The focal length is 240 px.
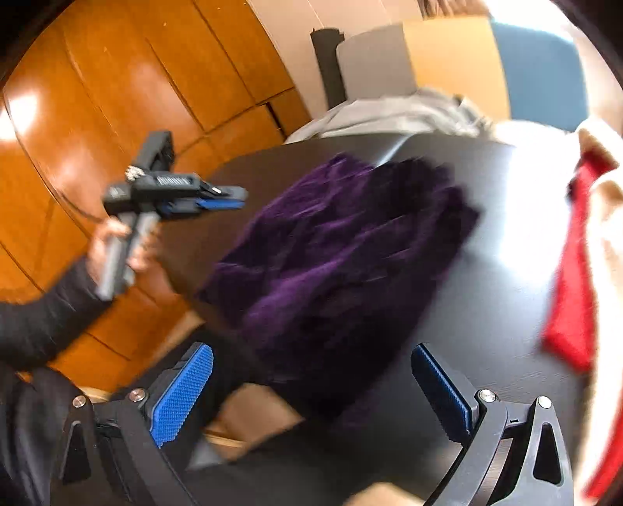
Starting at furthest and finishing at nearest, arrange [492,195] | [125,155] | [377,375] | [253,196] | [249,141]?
[249,141], [125,155], [253,196], [492,195], [377,375]

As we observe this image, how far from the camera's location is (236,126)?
109.4 centimetres

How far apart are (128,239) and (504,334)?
40.9 cm

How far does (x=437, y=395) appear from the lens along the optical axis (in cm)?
7.5

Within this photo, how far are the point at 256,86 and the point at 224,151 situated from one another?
1.507 feet

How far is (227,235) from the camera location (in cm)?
41.9

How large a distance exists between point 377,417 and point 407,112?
2.757 ft

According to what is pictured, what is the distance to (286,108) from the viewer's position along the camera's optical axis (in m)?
1.265

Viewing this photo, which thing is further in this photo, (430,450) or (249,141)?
(249,141)

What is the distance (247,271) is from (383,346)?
187mm

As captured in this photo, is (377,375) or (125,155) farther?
(125,155)

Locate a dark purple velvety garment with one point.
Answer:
(343, 249)

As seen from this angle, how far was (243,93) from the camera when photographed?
1.034 meters

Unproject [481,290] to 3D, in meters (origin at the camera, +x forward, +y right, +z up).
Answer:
(0.171, 0.148, -0.017)

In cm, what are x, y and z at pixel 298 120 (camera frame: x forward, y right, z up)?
(136.2, -8.8, 99.0)

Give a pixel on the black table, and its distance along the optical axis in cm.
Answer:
(487, 273), 17.7 cm

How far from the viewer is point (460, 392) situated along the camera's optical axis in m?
0.062

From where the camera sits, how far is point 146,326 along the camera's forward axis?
1080mm

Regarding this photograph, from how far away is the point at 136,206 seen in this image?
0.794ft
